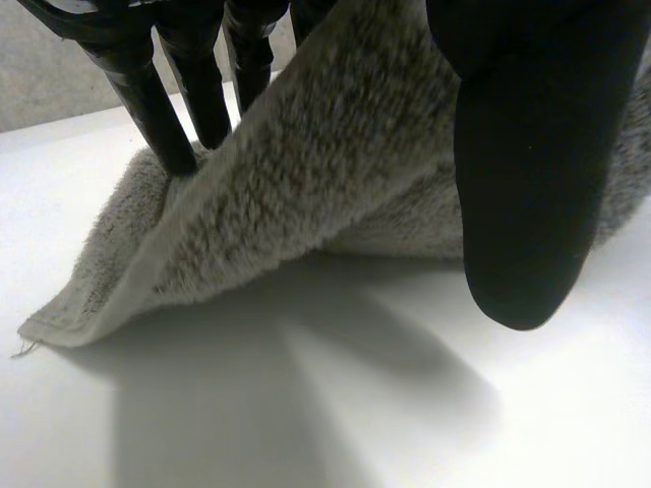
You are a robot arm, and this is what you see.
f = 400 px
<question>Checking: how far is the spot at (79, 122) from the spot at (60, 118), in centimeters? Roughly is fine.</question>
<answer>Approximately 8 centimeters.</answer>
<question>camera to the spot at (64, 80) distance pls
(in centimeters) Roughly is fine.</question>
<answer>Roughly 56 centimeters from the viewpoint.</answer>
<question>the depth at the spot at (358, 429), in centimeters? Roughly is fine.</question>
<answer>Roughly 18 centimeters.</answer>
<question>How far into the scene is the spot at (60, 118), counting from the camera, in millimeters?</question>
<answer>Roughly 577 millimeters.</answer>
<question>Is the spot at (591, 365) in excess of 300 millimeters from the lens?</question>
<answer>Nope</answer>
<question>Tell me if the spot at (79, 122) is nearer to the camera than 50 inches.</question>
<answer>Yep</answer>
